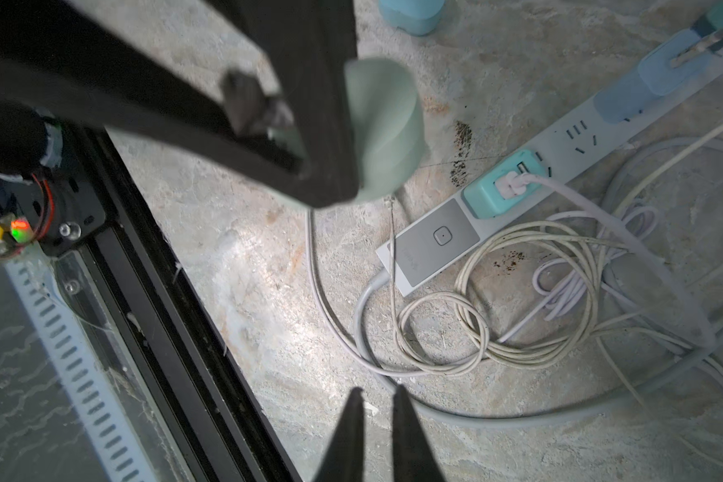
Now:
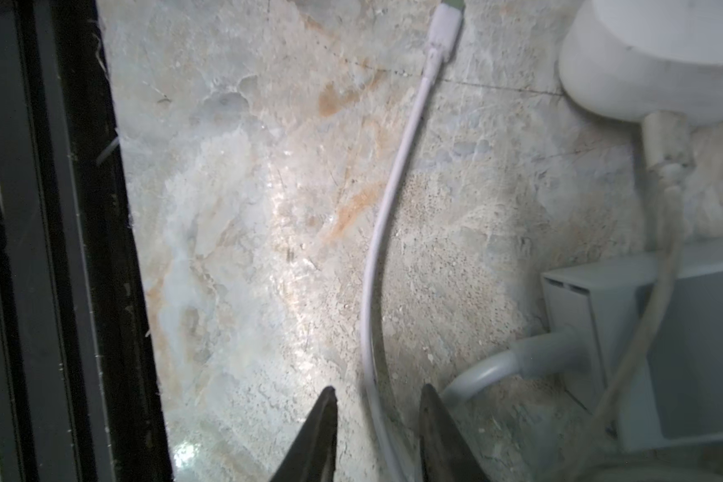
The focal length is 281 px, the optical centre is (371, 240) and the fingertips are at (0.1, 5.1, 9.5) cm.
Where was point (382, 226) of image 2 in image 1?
[310, 257]
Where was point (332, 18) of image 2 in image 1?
[260, 184]
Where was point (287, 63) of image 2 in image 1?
[248, 208]
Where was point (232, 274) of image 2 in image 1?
[256, 305]
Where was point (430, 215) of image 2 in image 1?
[328, 245]
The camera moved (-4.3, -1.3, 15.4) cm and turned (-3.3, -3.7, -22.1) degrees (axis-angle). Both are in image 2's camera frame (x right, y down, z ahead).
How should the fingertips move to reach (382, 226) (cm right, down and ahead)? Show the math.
Match in image 1: (310, 257)
Lens distortion: small
Corrected for the turn = (310, 257) rotated by (3.3, 3.7, 22.1) degrees = (329, 221)
Shift in x = 329 − 382 = -53 px
Pixels from centre = 329 − 371 = -42 px
Depth = (focal length × move right − pixels from centre × move ahead) ÷ shift = (281 × (-4.3) − (-42) × 15.4) ÷ (-53) = (-1208.3 − (-646.8)) ÷ (-53) = -561.5 ÷ (-53) = 10.6 cm
Right of the camera = (x − centre x) × depth ÷ focal length = (382 − 371) × 10.6 ÷ 281 = 0.4 cm
Down from the camera = (y − centre y) × depth ÷ focal length = (226 − 240) × 10.6 ÷ 281 = -0.5 cm
Offset = (right, down, depth) − fingertips = (0.4, -0.5, 10.6) − (0.1, 5.1, 9.5) = (0.3, -5.6, 1.1) cm
Between the fingers? no
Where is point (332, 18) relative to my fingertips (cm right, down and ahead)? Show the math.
Match in image 1: (260, 184)
Lens distortion: small
Corrected for the turn = (260, 184) rotated by (3.3, 3.7, 22.1) degrees = (310, 134)
Shift in y = 134 − 18 = 116 px
Pixels from centre = 134 − 240 = -106 px
Depth = (focal length × move down − pixels from centre × move ahead) ÷ shift = (281 × (-1.3) − (-106) × 15.4) ÷ 116 = (-365.3 − (-1632.4)) ÷ 116 = 1267.1 ÷ 116 = 10.9 cm
Right of the camera ≈ -1.5 cm
Down from the camera ≈ -8.0 cm
Offset = (right, down, depth) − fingertips = (-1.5, -8.0, 10.9) − (0.1, 5.1, 9.5) = (-1.6, -13.1, 1.4) cm
Between the fingers? no
